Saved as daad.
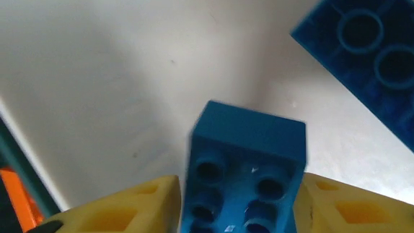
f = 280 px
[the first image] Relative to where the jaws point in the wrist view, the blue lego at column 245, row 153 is 24 millimeters up.
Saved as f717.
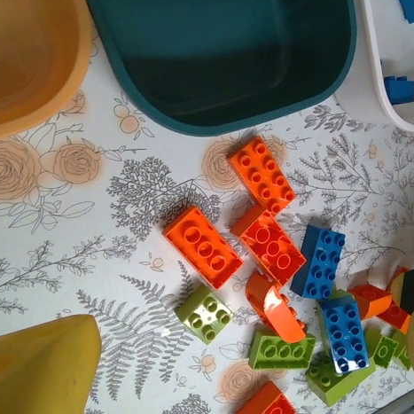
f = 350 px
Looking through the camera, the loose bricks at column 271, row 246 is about 286 millimeters away.
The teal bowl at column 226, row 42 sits 226 millimeters from the gripper's fingertips.
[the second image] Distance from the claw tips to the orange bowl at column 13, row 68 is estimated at 206 millimeters.
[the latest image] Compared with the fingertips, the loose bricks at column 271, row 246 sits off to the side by 17 millimeters to the right.
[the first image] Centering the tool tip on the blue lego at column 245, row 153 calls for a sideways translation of 2 millimeters to the right.
